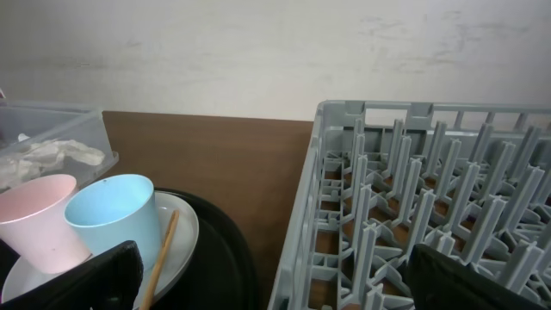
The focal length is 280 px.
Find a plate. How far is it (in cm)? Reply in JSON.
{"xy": [26, 278], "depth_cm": 27.7}
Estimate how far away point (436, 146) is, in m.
0.400
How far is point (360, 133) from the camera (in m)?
0.422
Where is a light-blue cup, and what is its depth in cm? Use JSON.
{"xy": [115, 211], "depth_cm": 28.4}
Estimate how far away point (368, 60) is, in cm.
53.8
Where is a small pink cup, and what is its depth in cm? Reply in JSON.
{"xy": [37, 232], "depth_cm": 24.7}
